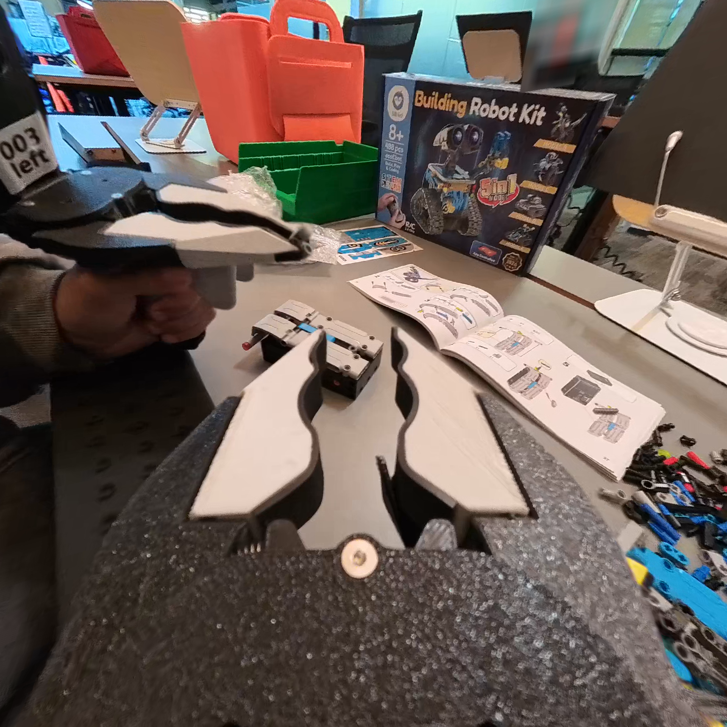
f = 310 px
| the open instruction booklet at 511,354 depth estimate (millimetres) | 328 |
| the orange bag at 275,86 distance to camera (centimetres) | 61 |
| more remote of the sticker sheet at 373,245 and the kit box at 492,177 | sticker sheet |
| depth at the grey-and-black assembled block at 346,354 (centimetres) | 27 |
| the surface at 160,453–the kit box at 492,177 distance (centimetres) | 53 |
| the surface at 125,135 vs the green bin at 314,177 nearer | green bin at 314,177 |
